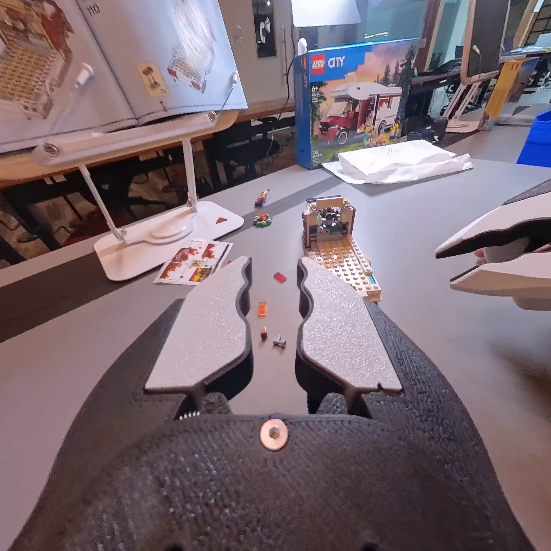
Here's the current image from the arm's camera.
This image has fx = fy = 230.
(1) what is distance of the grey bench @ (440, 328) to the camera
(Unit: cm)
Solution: Around 21.7 cm
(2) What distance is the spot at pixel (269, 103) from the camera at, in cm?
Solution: Around 196.3 cm
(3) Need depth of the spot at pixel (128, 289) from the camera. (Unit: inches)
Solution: Around 12.1 in
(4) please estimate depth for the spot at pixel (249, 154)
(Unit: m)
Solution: Around 2.005 m
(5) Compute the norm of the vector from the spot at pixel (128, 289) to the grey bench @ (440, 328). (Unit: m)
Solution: Around 0.361 m
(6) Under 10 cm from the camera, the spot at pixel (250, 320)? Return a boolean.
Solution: False
